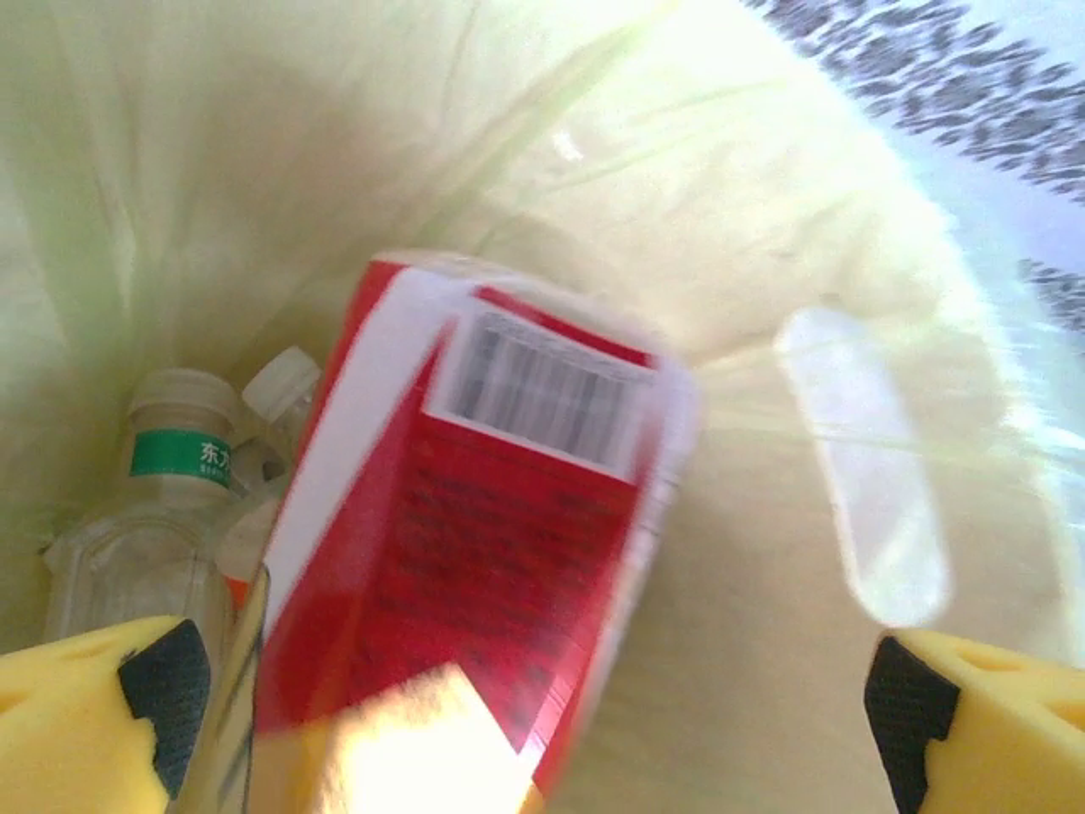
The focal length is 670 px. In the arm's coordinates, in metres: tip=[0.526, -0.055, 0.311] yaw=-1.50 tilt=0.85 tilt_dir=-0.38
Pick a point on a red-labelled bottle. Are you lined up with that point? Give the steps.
Red-labelled bottle: at (494, 562)
Where the gripper would land, going straight down: (504, 651)
Offset right in the image ~ -0.003 m
Offset up in the image ~ 0.013 m
Image right, in the arm's axes = (cos(yaw), sin(yaw)) = (cos(-1.50), sin(-1.50)) = (0.071, -0.997)
Image up, in the arm's axes = (-sin(yaw), cos(yaw)) = (0.997, 0.071)
Move = offset right * image right + offset up * image up = -0.003 * (0.071, -0.997) + 0.013 * (0.997, 0.071) = (0.013, 0.004) m
Target = tip + move = (0.526, -0.055) + (0.013, 0.004) = (0.539, -0.051) m
Distance to move = sqrt(0.013**2 + 0.004**2) = 0.014 m
Lined up (within 0.02 m)? 0.014 < 0.02, so yes
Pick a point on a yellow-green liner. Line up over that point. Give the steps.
Yellow-green liner: at (797, 223)
Where the gripper would land, going straight down: (504, 651)
Offset right in the image ~ 0.077 m
Offset up in the image ~ 0.098 m
Image right, in the arm's axes = (cos(yaw), sin(yaw)) = (cos(-1.50), sin(-1.50)) = (0.071, -0.997)
Image up, in the arm's axes = (-sin(yaw), cos(yaw)) = (0.997, 0.071)
Move = offset right * image right + offset up * image up = 0.077 * (0.071, -0.997) + 0.098 * (0.997, 0.071) = (0.103, -0.070) m
Target = tip + move = (0.526, -0.055) + (0.103, -0.070) = (0.629, -0.125) m
Distance to move = sqrt(0.103**2 + (-0.070)**2) = 0.125 m
Lined up before the move (within 0.02 m)? 0.125 >= 0.02, so no
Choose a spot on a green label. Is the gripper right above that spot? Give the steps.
Green label: at (172, 453)
Where the gripper would land, going straight down: (504, 651)
Offset right in the image ~ -0.060 m
Offset up in the image ~ 0.062 m
Image right, in the arm's axes = (cos(yaw), sin(yaw)) = (cos(-1.50), sin(-1.50)) = (0.071, -0.997)
Image up, in the arm's axes = (-sin(yaw), cos(yaw)) = (0.997, 0.071)
Move = offset right * image right + offset up * image up = -0.060 * (0.071, -0.997) + 0.062 * (0.997, 0.071) = (0.058, 0.064) m
Target = tip + move = (0.526, -0.055) + (0.058, 0.064) = (0.584, 0.009) m
Distance to move = sqrt(0.058**2 + 0.064**2) = 0.086 m
Lined up (within 0.02 m)? 0.086 >= 0.02, so no
